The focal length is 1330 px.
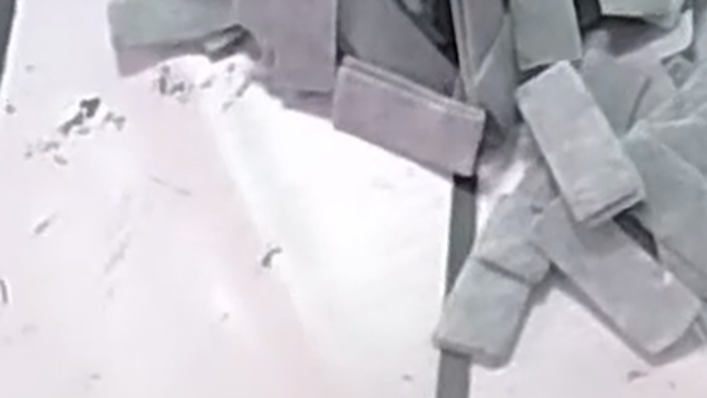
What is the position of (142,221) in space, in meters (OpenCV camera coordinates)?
(-0.059, 0.006, 0.374)

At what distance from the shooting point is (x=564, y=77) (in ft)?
1.171

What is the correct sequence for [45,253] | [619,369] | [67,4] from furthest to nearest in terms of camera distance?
[67,4] → [45,253] → [619,369]

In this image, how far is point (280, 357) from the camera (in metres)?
0.344

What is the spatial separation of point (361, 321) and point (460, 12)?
0.088 metres

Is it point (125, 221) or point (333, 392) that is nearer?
point (333, 392)

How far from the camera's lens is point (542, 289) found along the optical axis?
0.341 metres

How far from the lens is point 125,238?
37.2 centimetres

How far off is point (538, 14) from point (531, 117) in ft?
0.104

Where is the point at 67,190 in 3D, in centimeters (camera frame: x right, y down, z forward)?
(-8.1, -0.2, 38.1)

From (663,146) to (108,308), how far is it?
15.4cm

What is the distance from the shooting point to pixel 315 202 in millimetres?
368

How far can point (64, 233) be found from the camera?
37.5cm

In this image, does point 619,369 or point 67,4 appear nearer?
point 619,369

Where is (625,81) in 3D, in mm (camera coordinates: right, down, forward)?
(74, -32, 359)

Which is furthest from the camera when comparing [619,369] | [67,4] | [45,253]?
[67,4]

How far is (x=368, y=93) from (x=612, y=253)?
3.27 inches

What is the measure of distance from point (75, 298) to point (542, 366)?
127 mm

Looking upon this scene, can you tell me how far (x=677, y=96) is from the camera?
1.162 ft

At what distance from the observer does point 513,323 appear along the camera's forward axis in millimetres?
338

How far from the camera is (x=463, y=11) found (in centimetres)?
36.1

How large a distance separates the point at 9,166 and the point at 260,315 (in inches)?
3.60

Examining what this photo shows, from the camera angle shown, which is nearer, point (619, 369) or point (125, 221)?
point (619, 369)
